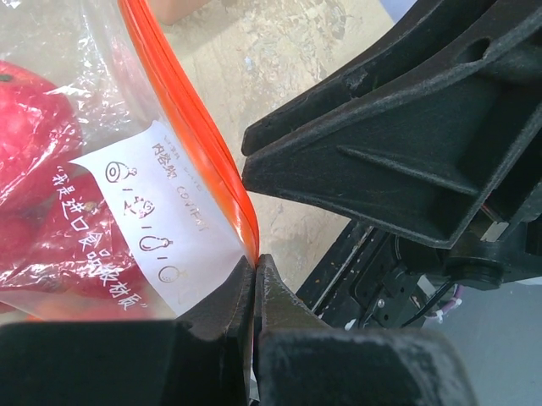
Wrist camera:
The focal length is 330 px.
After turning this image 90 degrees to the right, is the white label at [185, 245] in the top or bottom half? top
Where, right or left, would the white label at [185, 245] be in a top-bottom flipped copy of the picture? left
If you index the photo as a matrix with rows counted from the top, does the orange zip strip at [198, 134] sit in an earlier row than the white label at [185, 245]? yes
